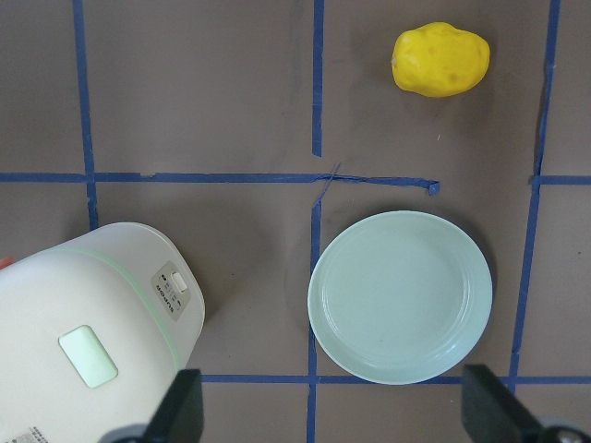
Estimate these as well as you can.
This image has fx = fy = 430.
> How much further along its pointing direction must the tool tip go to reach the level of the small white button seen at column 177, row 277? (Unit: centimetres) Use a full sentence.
The forward offset of the small white button seen at column 177, row 277 from the gripper's fingertips along the tool axis is 24.4 cm.
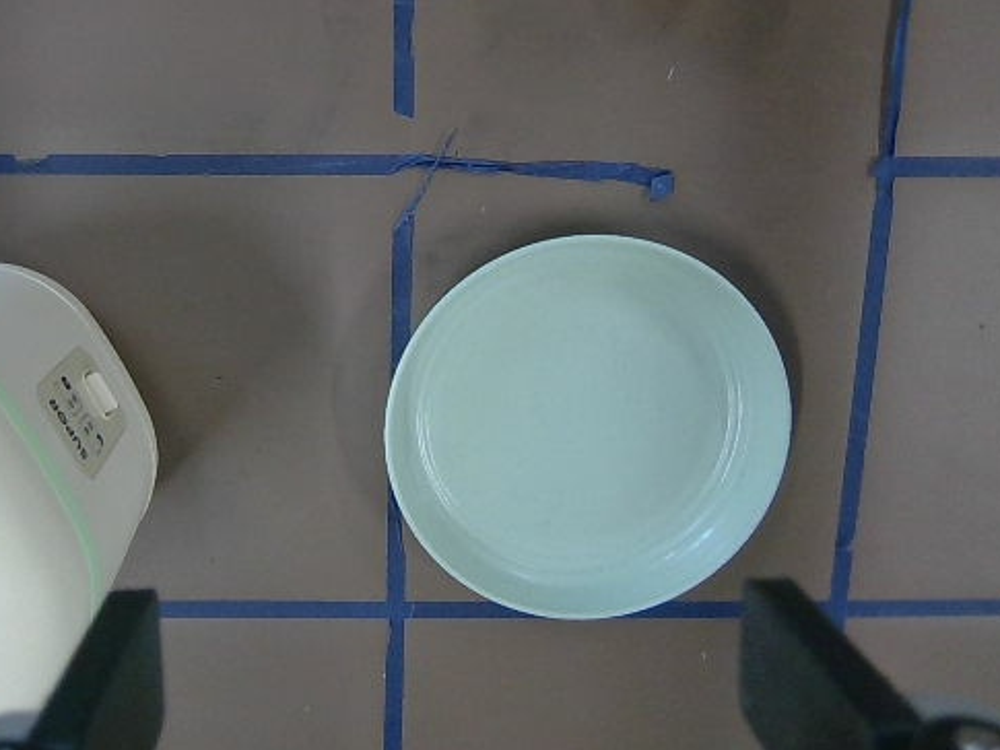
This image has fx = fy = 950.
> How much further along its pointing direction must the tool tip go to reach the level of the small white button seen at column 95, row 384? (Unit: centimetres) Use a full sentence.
The forward offset of the small white button seen at column 95, row 384 from the gripper's fingertips along the tool axis is 24.8 cm.
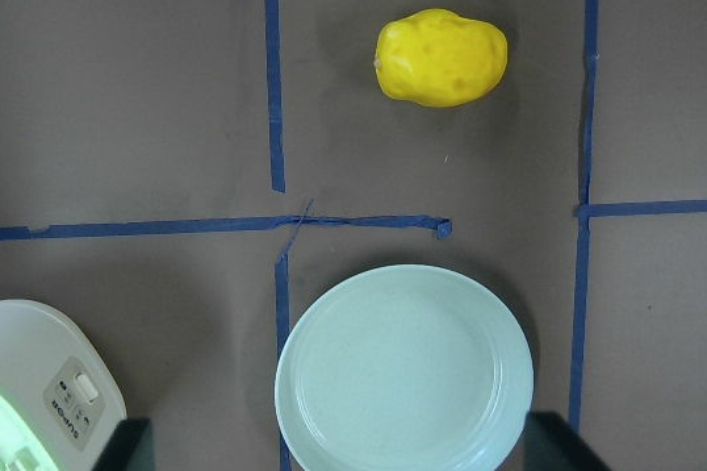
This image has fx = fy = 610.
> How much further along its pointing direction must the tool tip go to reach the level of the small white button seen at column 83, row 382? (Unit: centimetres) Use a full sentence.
The forward offset of the small white button seen at column 83, row 382 from the gripper's fingertips along the tool axis is 23.5 cm.
